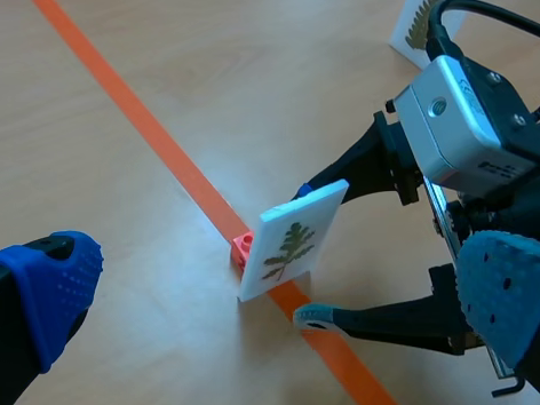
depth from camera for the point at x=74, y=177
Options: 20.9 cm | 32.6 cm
32.6 cm

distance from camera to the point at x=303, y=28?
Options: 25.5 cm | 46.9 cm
46.9 cm

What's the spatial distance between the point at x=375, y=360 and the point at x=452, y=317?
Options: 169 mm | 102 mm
102 mm

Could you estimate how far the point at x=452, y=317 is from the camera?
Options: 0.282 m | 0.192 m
0.192 m

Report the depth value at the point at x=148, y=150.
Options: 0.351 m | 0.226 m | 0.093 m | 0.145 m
0.351 m

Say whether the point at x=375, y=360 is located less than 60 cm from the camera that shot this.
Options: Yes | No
Yes

